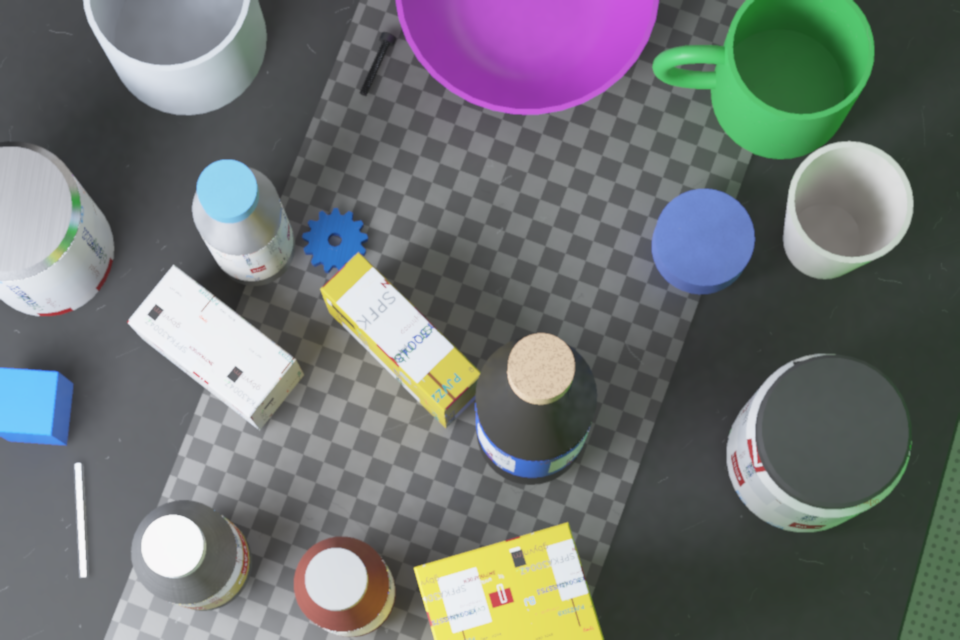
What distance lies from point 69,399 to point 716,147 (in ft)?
1.28

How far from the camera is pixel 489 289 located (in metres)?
1.22

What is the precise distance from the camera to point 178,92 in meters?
1.20

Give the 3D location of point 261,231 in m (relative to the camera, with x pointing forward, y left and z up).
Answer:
(1.121, 0.113, 0.046)

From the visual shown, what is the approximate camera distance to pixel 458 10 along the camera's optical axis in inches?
49.00

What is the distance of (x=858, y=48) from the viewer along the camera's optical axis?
3.884 feet

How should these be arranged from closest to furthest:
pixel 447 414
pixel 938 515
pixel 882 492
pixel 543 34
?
1. pixel 882 492
2. pixel 447 414
3. pixel 543 34
4. pixel 938 515

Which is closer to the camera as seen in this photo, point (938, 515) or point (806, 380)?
point (806, 380)

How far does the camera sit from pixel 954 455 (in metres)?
1.97

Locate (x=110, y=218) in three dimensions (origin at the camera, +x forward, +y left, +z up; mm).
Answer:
(1230, 209, 57)

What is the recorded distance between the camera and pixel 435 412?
117.9cm

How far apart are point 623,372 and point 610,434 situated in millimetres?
36

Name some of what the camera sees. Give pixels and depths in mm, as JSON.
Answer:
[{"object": "bolt", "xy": [378, 59], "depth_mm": 1237}, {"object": "block", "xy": [34, 406], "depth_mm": 1166}]

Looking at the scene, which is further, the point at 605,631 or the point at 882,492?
the point at 605,631

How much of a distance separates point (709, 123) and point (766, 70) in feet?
0.15

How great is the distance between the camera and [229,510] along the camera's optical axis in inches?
47.18

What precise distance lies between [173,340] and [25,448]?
11.8 cm

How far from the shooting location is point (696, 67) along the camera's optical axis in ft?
4.08
